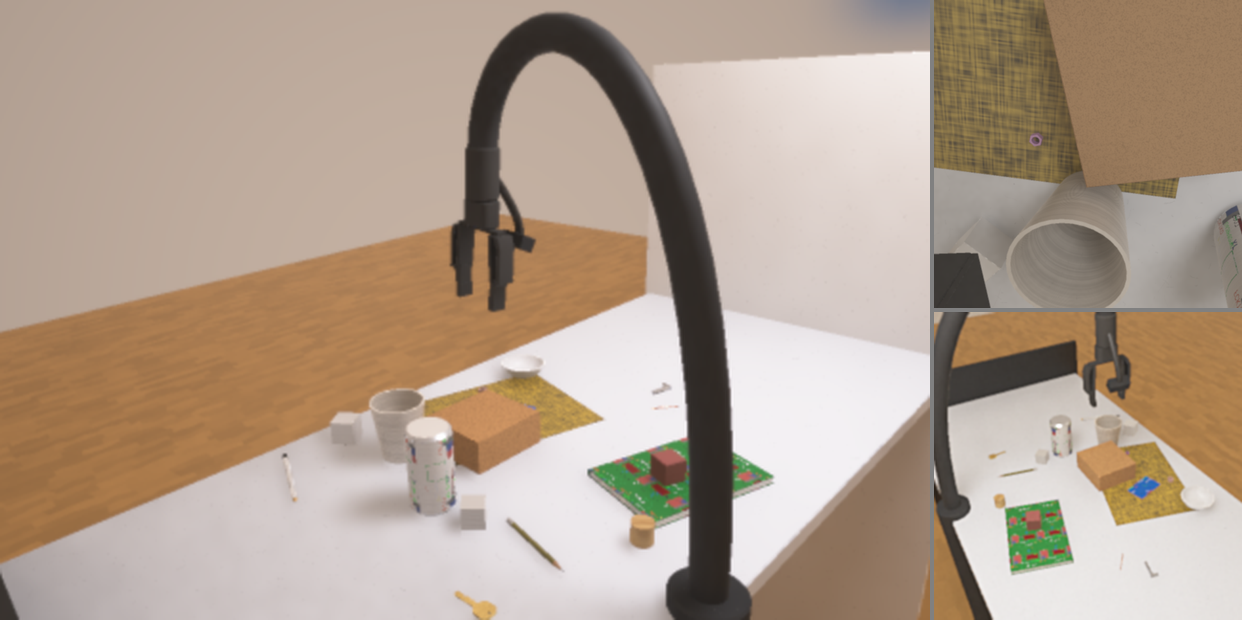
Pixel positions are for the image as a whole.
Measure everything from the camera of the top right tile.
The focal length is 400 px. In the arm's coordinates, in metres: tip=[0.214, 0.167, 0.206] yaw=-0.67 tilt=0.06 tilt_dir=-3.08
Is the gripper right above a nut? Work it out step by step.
Nut: pixel (1033, 141)
Where the gripper would land: (1154, 80)
Gap right in the image ≈ -0.104 m
Gap up in the image ≈ -0.063 m
Image right, in the arm's axes = (cos(yaw), sin(yaw)) = (cos(-0.67), sin(-0.67)) = (0.784, -0.621)
Image up, in the arm's axes = (-sin(yaw), cos(yaw)) = (0.621, 0.784)
Move = gap right · image right + gap up · image up = -0.104 · (0.784, -0.621) + (-0.063) · (0.621, 0.784) = (-0.121, 0.015) m
Target = tip + move = (0.214, 0.167) + (-0.121, 0.015) = (0.093, 0.182) m
Distance to move = √((-0.121)² + 0.015²) = 0.122 m
Lined up (within 0.02 m)? 0.122 ≥ 0.02, so no
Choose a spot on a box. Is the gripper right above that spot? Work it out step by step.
Box: pixel (1156, 86)
Where the gripper would land: (1154, 80)
Gap right in the image ≈ 0.001 m
Gap up in the image ≈ -0.004 m
Image right, in the arm's axes = (cos(yaw), sin(yaw)) = (cos(-0.67), sin(-0.67)) = (0.784, -0.621)
Image up, in the arm's axes = (-sin(yaw), cos(yaw)) = (0.621, 0.784)
Move = gap right · image right + gap up · image up = 0.001 · (0.784, -0.621) + (-0.004) · (0.621, 0.784) = (-0.002, -0.004) m
Target = tip + move = (0.214, 0.167) + (-0.002, -0.004) = (0.212, 0.163) m
Distance to move = √((-0.002)² + (-0.004)²) = 0.004 m
Lined up (within 0.02 m)? 0.004 < 0.02, so yes
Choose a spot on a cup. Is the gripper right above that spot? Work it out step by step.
Cup: pixel (1073, 249)
Where the gripper would land: (1154, 80)
Gap right in the image ≈ -0.075 m
Gap up in the image ≈ -0.154 m
Image right, in the arm's axes = (cos(yaw), sin(yaw)) = (cos(-0.67), sin(-0.67)) = (0.784, -0.621)
Image up, in the arm's axes = (-sin(yaw), cos(yaw)) = (0.621, 0.784)
Move = gap right · image right + gap up · image up = -0.075 · (0.784, -0.621) + (-0.154) · (0.621, 0.784) = (-0.154, -0.074) m
Target = tip + move = (0.214, 0.167) + (-0.154, -0.074) = (0.060, 0.093) m
Distance to move = √((-0.154)² + (-0.074)²) = 0.171 m
Lined up (within 0.02 m)? 0.171 ≥ 0.02, so no
